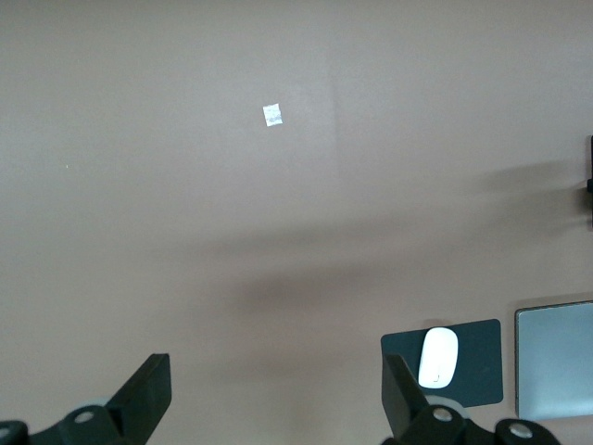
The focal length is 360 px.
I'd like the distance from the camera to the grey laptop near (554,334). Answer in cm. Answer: about 60.8 centimeters
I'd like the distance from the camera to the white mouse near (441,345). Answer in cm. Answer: about 59.9 centimeters
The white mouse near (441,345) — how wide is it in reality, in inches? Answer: about 2.3 inches
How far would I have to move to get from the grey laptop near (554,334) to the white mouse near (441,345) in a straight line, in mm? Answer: about 199 millimeters
